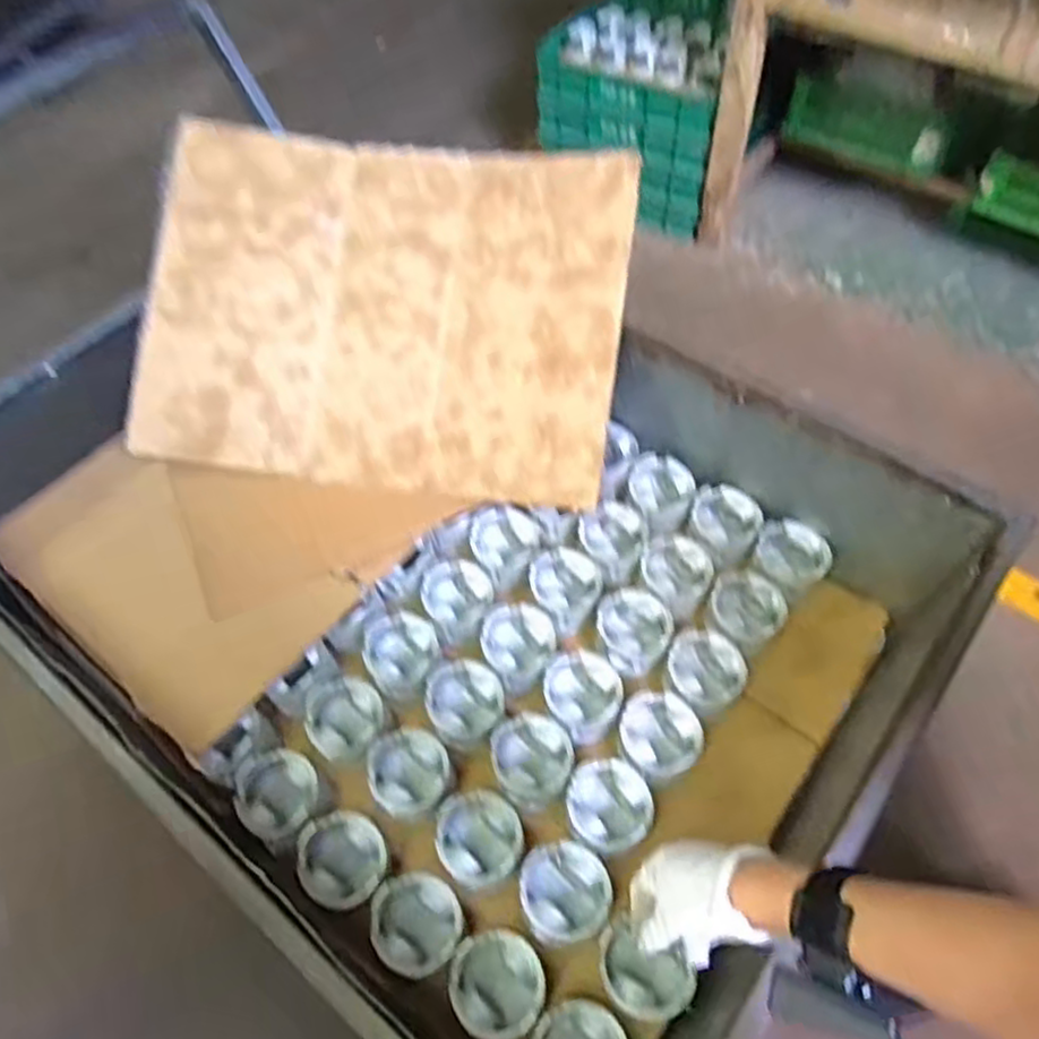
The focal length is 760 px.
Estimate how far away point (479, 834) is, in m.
0.803
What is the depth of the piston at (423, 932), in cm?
80.1
